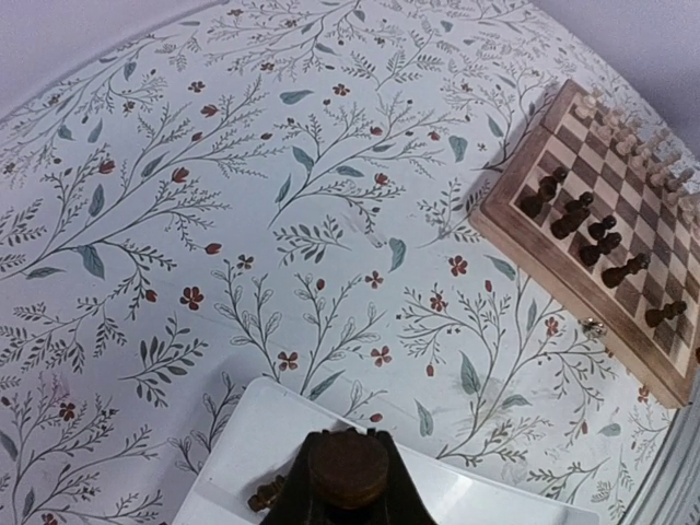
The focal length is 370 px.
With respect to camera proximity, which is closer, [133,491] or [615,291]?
[133,491]

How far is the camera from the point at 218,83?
323 millimetres

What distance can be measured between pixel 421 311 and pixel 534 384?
0.353 ft

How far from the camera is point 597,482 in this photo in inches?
8.69

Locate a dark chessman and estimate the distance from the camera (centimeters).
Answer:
[348,473], 6.6 centimeters

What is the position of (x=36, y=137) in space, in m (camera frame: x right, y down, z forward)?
(-0.315, -0.122, 0.275)

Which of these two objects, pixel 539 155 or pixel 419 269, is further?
pixel 539 155

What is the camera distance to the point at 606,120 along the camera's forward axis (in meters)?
0.352

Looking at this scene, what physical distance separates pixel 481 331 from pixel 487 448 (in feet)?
0.284

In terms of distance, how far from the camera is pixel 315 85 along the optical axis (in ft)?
1.103

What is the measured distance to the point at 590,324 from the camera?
266 mm

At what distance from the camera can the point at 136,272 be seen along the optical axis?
9.55 inches

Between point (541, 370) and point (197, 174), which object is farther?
point (197, 174)

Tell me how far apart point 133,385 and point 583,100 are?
0.534 meters

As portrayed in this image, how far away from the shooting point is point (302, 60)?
1.146 feet

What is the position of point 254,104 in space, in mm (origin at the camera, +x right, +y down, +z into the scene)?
(-85, -140, 317)

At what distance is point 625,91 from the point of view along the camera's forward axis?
45.2cm

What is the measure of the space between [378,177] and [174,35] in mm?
301
